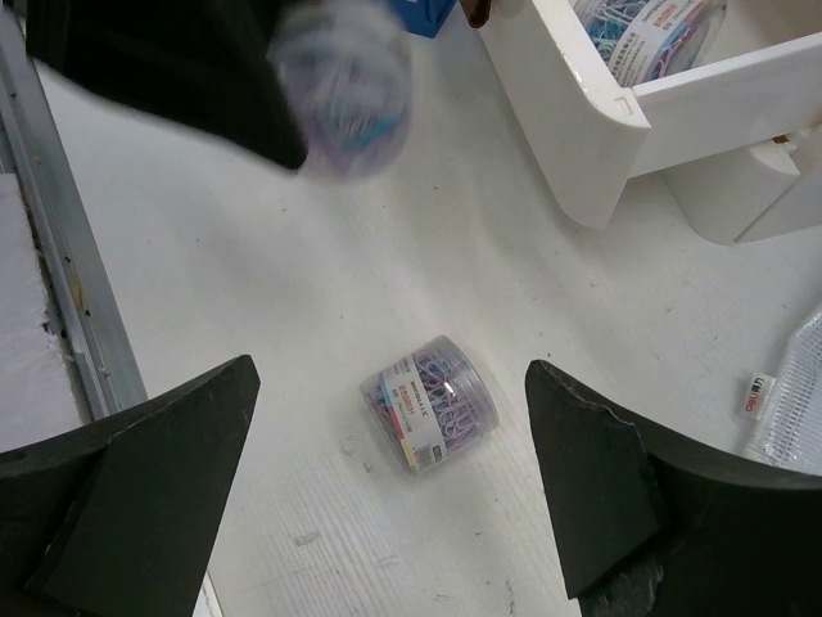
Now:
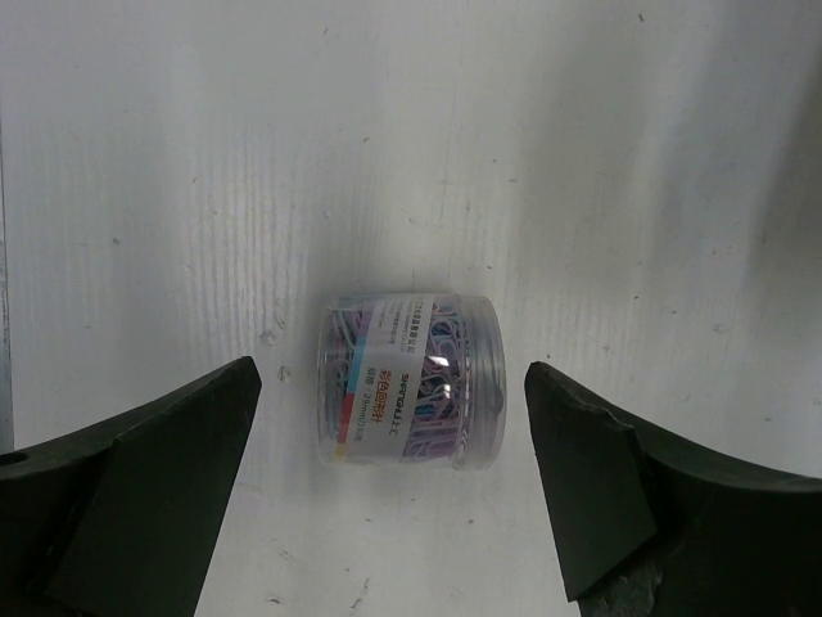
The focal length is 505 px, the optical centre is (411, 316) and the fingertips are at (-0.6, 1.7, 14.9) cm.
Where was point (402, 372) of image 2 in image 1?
[410, 381]
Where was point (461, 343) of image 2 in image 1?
[436, 359]
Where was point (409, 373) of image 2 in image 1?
[413, 380]
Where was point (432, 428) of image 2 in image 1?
[450, 410]
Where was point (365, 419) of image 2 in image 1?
[405, 416]
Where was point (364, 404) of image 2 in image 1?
[400, 408]
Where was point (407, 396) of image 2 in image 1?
[420, 393]
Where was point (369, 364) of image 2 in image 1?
[391, 388]
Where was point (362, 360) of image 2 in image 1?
[386, 388]
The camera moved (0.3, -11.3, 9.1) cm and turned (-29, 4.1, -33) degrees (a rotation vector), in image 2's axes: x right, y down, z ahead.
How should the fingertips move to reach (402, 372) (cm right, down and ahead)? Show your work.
Same point in image 1: (410, 381)
Lens distortion: small
Without the rotation = (410, 381) rotated by (29, -4.1, 33) degrees = (413, 107)
Shift in y = 107 − 372 = -265 px
Pixels from centre = 107 − 316 = -209 px
Depth = (focal length × move down − pixels from centre × move ahead) / shift = (505 × (-11.3) − (-209) × 9.1) / (-265) = (-5706.5 − (-1901.9)) / (-265) = -3804.6 / (-265) = 14.4 cm
Right of the camera = (x − centre x) × depth / focal length = (402 − 411) × 14.4 / 505 = -0.3 cm
Down from the camera = (y − centre y) × depth / focal length = (372 − 316) × 14.4 / 505 = 1.6 cm
Offset = (right, down, depth) − fingertips = (-0.3, 1.6, 14.4) − (-0.6, 1.7, 14.9) = (0.3, -0.1, -0.5) cm
Between the fingers? yes
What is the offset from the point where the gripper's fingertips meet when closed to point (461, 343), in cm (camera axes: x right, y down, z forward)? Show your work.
Same point in image 1: (436, 359)
Lens distortion: small
Without the rotation = (436, 359) rotated by (29, -4.1, 33) degrees = (449, 102)
Shift in y = 102 − 343 = -241 px
Pixels from centre = 102 − 316 = -214 px
Depth = (focal length × move down − pixels from centre × move ahead) / shift = (505 × (-11.3) − (-214) × 9.1) / (-241) = (-5706.5 − (-1947.4)) / (-241) = -3759.1 / (-241) = 15.6 cm
Right of the camera = (x − centre x) × depth / focal length = (461 − 411) × 15.6 / 505 = 1.5 cm
Down from the camera = (y − centre y) × depth / focal length = (343 − 316) × 15.6 / 505 = 0.8 cm
Offset = (right, down, depth) − fingertips = (1.5, 0.8, 15.6) − (-0.6, 1.7, 14.9) = (2.1, -0.9, 0.7) cm
Between the fingers? maybe
